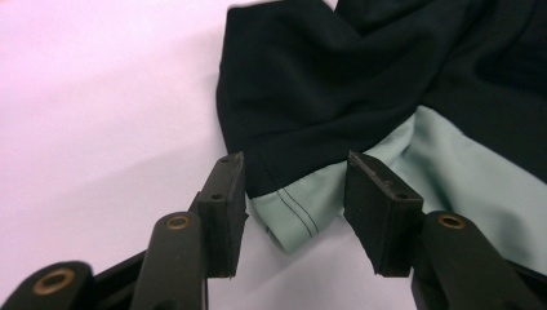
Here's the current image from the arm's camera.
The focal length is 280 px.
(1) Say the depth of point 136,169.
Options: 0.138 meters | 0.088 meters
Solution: 0.138 meters
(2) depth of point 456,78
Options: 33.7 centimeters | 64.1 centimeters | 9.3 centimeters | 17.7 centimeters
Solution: 17.7 centimeters
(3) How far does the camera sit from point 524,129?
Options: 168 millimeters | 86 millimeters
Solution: 168 millimeters
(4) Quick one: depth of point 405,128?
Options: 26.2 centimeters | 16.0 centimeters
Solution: 16.0 centimeters
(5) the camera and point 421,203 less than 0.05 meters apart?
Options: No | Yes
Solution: No
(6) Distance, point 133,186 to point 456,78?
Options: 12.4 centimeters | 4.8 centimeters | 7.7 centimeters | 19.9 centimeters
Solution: 19.9 centimeters
